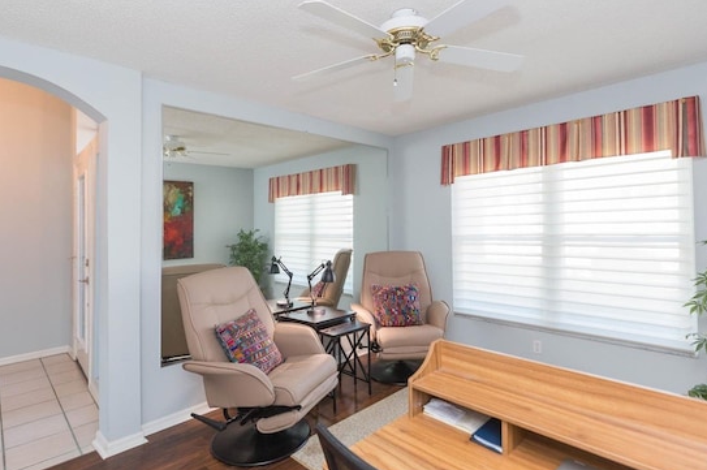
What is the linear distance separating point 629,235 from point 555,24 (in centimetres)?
179

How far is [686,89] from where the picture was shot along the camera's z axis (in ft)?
8.63

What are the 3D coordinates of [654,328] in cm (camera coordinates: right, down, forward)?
(223, 69, 283)

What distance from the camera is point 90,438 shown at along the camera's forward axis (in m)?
2.55

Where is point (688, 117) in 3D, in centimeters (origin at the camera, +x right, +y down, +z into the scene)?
(231, -81, 258)

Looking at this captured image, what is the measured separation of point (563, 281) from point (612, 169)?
3.26 ft

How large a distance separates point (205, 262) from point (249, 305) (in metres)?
0.56

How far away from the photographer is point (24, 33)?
2.00 m

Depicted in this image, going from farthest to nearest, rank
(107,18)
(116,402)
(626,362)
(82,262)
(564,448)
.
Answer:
(82,262)
(626,362)
(116,402)
(107,18)
(564,448)

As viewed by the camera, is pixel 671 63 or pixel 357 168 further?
pixel 357 168

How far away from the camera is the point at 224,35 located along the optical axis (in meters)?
2.07

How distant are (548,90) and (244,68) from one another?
7.82 ft

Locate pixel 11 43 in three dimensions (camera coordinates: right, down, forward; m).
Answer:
(-1.93, -1.08, 2.07)

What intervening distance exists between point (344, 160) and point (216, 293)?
2.13 metres

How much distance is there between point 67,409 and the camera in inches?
116

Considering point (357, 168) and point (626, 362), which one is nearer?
point (626, 362)

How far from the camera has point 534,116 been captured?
11.0 ft

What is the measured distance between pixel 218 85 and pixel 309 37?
3.52 ft

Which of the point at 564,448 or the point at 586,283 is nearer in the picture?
the point at 564,448

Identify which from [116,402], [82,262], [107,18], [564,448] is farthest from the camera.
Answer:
[82,262]

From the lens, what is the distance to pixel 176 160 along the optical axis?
287cm

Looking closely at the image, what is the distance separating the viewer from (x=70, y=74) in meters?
2.25

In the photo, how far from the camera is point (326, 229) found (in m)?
3.94
